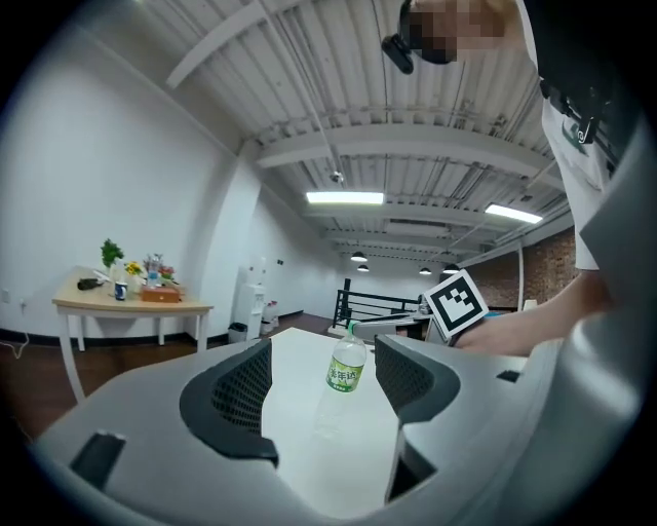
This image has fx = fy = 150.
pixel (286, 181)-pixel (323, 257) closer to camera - Pixel (286, 181).
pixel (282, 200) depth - 10.9ft.
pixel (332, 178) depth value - 6.7ft.
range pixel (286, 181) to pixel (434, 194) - 10.4ft.
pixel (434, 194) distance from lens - 8.7ft.
